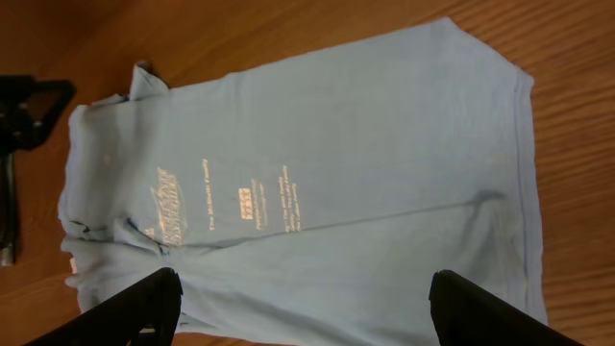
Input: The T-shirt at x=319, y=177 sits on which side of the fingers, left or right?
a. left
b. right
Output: b
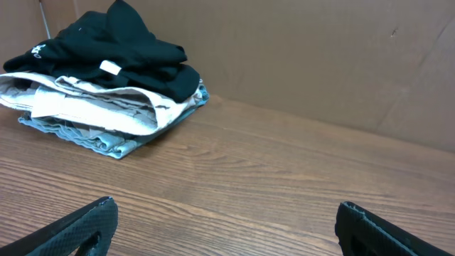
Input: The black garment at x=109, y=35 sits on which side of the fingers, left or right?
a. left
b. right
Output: a
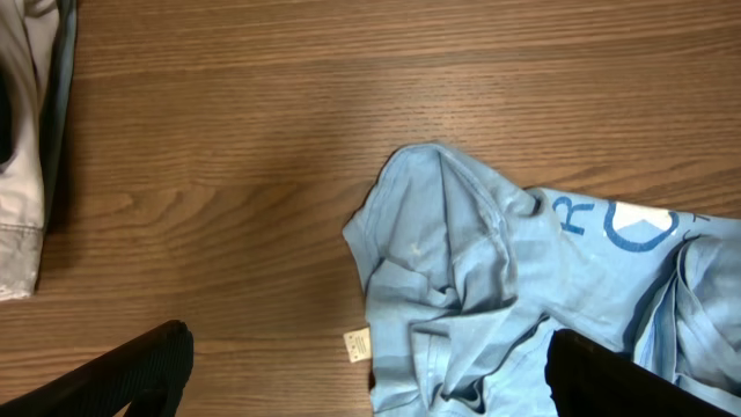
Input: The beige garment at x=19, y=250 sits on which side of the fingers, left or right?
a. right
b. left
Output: b
